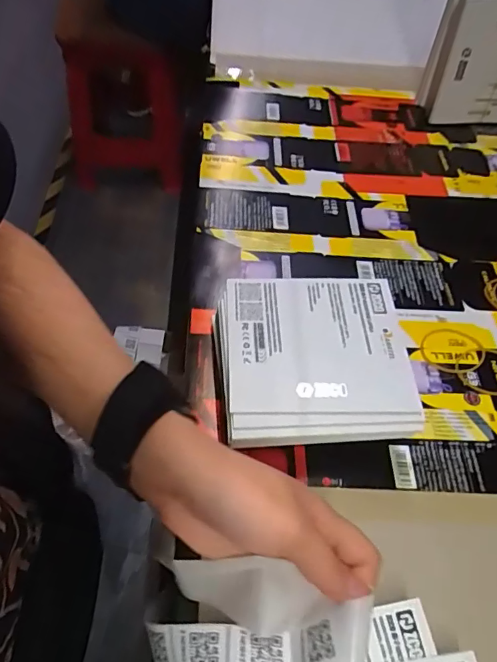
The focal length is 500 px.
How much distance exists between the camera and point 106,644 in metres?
0.401

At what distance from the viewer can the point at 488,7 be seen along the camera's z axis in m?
0.512

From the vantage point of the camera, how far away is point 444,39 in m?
0.549

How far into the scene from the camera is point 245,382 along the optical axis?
324mm

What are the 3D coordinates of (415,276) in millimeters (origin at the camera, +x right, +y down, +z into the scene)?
(148, -48, 455)

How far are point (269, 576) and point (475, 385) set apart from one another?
0.778 ft

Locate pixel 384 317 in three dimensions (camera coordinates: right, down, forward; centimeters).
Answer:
(9.6, -0.9, 36.1)

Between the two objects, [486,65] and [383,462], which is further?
[486,65]

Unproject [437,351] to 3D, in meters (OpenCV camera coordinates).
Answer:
(0.151, 0.017, 0.410)

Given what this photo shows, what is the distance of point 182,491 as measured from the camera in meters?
0.230

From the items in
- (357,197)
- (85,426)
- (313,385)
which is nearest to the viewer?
(85,426)

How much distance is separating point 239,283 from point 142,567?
0.839ft

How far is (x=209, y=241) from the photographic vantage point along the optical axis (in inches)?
17.97

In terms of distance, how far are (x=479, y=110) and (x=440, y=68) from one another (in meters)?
0.069

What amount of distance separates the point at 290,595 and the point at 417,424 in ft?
0.440

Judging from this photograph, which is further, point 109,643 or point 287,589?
point 109,643

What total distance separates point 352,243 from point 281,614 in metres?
0.334

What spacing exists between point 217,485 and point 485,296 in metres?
0.331

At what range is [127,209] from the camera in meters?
1.767

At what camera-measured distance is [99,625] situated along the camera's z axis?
37.1 centimetres

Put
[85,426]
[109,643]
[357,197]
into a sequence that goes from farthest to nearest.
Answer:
[357,197] → [109,643] → [85,426]

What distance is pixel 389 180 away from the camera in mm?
538

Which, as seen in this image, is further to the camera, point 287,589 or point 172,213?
point 172,213
